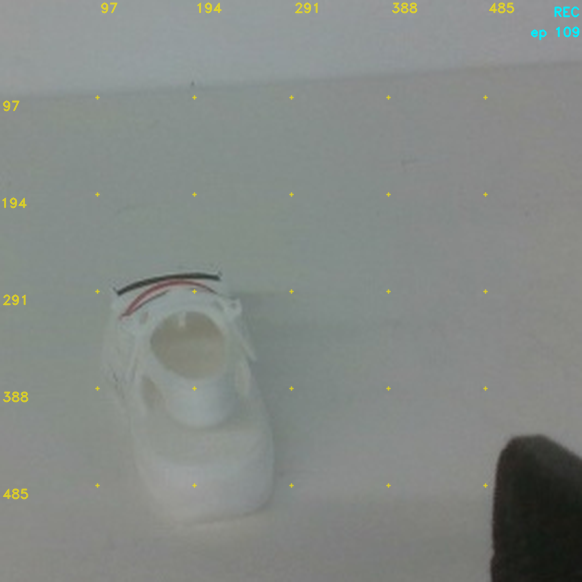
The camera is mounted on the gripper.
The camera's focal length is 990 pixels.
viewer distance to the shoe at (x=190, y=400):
32 cm
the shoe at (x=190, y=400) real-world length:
9 cm
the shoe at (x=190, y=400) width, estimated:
4 cm
